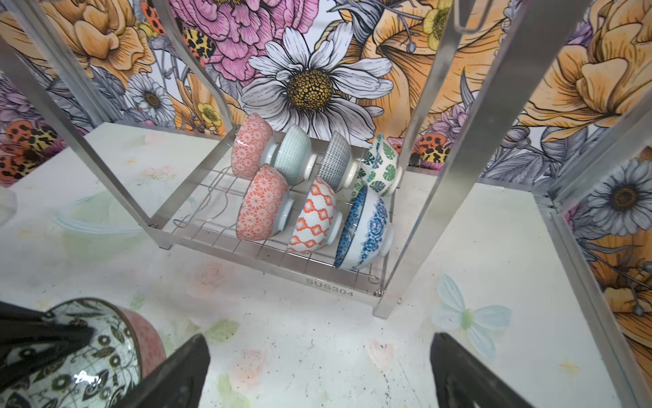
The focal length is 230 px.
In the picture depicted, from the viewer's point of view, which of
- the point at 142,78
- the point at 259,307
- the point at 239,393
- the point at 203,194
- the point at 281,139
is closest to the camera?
the point at 239,393

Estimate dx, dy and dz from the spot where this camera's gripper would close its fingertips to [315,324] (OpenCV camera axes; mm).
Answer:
(-4, 96, 235)

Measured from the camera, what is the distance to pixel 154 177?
518 mm

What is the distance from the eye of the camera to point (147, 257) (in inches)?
15.55

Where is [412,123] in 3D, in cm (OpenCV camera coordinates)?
(15.1, -14.1, 37.2)

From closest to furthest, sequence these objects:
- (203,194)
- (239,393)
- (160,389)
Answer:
(160,389), (239,393), (203,194)

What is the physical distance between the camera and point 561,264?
385 millimetres

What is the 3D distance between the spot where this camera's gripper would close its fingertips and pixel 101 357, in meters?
0.20

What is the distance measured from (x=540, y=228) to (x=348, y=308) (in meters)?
0.40

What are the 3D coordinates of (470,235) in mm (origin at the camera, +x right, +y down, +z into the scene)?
(277, 33, 419)

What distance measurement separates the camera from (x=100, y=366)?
183mm

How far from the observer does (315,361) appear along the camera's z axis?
302mm

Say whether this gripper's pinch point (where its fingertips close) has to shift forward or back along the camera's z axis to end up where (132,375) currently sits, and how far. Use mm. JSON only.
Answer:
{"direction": "forward", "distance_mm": 89}

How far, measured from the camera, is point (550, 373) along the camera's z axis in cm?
29.3

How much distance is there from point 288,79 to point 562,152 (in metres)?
0.57

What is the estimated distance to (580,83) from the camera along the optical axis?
37.3 cm

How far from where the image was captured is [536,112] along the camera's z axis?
0.42 m

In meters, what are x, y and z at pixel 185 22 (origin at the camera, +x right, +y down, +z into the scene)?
(-0.267, -0.362, 0.456)

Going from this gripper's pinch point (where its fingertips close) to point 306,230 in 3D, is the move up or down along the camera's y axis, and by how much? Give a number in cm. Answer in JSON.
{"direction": "up", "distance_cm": 3.3}

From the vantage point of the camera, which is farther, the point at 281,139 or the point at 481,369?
the point at 281,139

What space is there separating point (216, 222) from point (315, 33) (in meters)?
0.37

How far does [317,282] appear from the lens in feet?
1.01

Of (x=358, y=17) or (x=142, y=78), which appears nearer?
(x=358, y=17)

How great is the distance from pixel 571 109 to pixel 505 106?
0.47m

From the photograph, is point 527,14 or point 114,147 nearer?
point 527,14

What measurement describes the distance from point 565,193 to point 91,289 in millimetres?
908

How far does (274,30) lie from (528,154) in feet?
1.84
